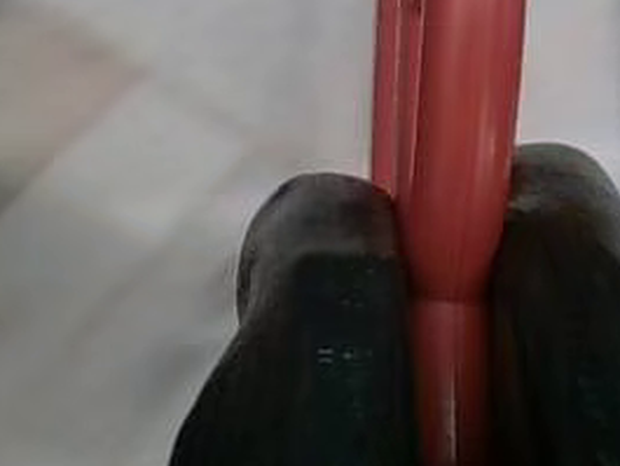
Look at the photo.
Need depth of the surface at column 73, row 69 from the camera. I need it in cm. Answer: 82.0 cm
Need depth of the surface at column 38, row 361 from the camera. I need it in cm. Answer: 80.3 cm
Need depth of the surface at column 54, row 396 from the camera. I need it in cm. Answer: 79.5 cm
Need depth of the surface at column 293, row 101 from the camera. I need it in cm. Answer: 79.0 cm
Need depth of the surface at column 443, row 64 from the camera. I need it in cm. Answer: 7.3 cm
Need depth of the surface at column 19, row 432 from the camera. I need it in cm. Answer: 79.8 cm
